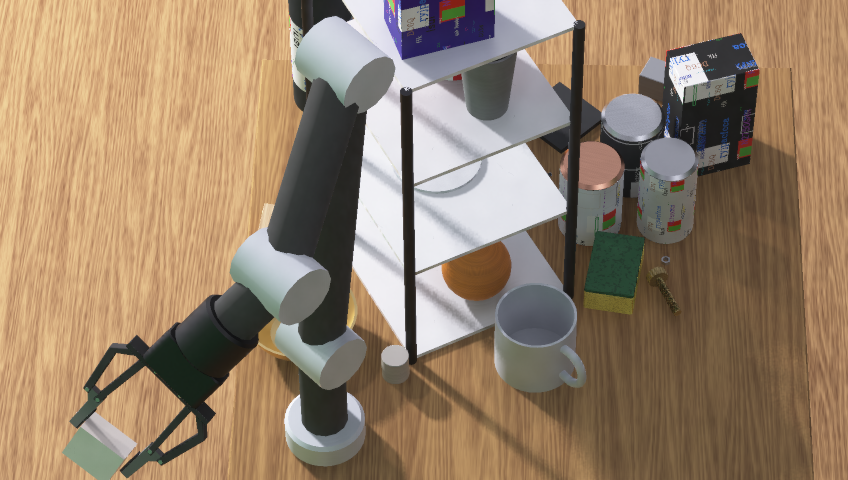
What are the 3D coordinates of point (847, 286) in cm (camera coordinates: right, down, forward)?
(60.7, 6.7, 470.9)

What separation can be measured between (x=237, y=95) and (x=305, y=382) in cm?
145.6

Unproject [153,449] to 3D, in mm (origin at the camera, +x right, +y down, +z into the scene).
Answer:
(-273, 211, 3314)

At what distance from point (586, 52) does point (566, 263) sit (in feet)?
4.304

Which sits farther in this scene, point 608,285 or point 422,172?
point 608,285

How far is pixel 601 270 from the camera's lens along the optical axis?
375.8 cm

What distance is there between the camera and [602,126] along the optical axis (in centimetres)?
381.1

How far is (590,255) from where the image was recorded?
3.820 m

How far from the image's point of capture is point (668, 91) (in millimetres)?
3828

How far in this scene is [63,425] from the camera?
456.6cm

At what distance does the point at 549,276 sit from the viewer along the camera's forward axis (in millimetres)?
3794

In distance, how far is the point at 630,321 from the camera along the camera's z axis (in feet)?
12.329

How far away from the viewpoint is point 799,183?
4832 mm

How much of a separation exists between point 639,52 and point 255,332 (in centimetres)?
186.8

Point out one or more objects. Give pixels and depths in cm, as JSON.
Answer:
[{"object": "bolt", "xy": [659, 280], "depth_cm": 377.6}, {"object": "box", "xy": [712, 100], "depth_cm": 379.2}]

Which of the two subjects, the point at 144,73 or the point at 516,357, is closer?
the point at 516,357

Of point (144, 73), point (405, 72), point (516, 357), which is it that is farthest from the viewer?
point (144, 73)

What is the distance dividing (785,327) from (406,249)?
47.9cm
